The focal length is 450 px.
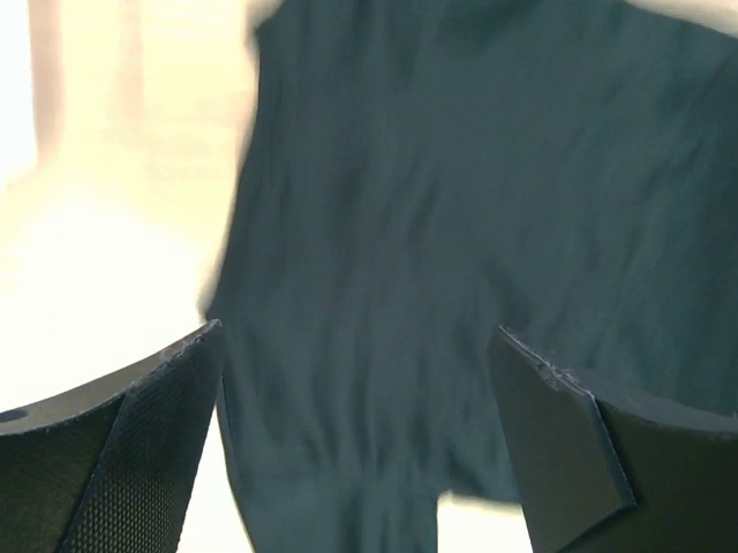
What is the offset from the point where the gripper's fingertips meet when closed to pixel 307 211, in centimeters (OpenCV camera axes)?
(-4.1, -6.6, 17.1)

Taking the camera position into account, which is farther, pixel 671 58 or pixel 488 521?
pixel 488 521

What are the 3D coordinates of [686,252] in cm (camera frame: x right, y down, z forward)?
(26.7, -2.2, 37.8)

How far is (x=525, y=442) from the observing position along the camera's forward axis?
11.8 centimetres

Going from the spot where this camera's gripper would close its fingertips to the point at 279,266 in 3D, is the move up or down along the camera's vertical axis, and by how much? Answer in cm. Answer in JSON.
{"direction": "up", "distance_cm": 2.7}

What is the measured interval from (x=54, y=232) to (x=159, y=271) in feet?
0.23

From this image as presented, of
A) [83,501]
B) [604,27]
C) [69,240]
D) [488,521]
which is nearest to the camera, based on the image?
[83,501]

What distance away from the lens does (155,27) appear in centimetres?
28.5

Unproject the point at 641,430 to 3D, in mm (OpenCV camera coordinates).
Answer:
(42, 24, 70)

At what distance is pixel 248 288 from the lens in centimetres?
32.4

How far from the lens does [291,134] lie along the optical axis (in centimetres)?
30.9

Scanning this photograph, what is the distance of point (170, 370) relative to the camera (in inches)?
4.22

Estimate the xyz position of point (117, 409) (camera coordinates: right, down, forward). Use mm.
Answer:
(-47, 24, 84)

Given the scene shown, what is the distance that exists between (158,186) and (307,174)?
10.0 centimetres

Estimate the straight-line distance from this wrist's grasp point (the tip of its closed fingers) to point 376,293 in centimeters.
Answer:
19.1

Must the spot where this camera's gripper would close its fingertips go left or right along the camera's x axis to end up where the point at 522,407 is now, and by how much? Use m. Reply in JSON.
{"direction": "right", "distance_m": 0.044}

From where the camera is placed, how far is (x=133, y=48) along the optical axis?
285mm

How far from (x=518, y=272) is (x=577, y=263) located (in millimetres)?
51

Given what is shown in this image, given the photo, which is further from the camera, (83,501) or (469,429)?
(469,429)

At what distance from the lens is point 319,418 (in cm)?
35.1

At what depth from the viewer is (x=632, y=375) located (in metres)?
0.39

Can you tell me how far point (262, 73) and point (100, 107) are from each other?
4.16 inches

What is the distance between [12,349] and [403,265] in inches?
10.91

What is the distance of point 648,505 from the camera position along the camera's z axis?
2.68 inches

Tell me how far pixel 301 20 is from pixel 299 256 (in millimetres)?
157

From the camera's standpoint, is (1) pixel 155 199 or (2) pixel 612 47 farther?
(2) pixel 612 47

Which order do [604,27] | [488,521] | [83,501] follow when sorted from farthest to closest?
[488,521], [604,27], [83,501]
